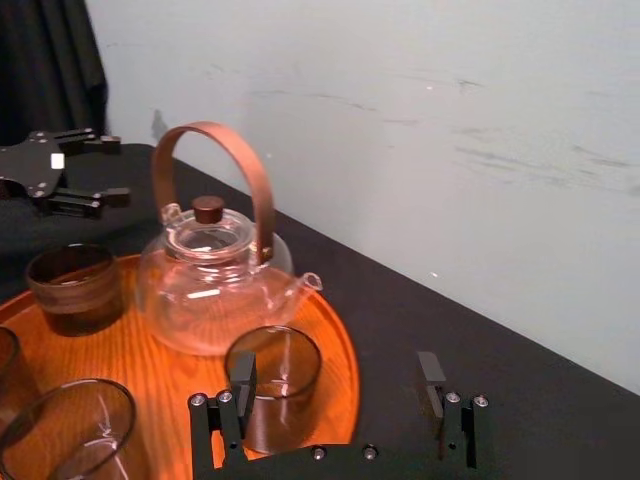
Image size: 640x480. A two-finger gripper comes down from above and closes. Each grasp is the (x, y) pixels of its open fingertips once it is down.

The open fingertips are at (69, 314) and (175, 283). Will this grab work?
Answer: No

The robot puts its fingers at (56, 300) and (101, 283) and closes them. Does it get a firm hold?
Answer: No

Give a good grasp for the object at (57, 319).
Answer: [[21, 305], [132, 276]]

